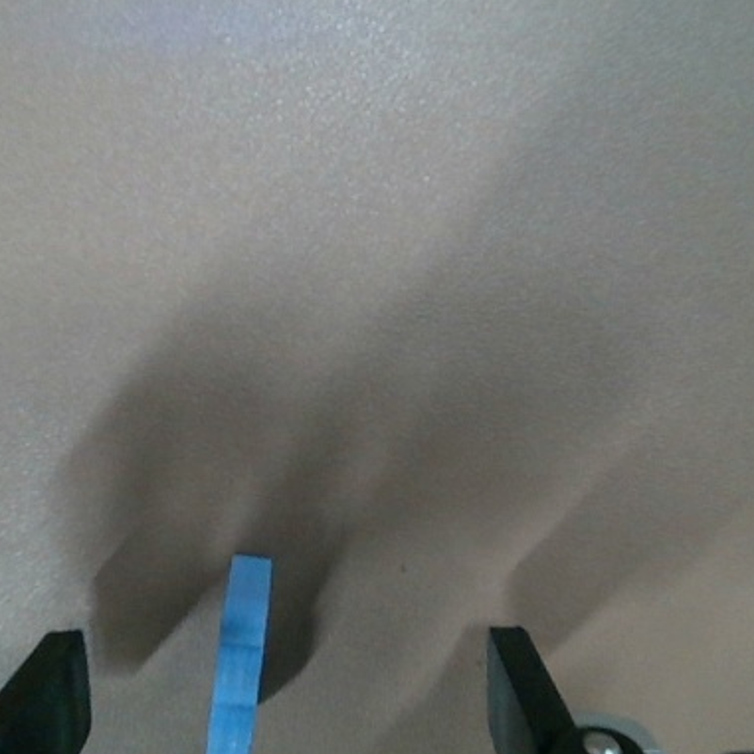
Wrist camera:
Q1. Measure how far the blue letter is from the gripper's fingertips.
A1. I estimate 2.7 cm.

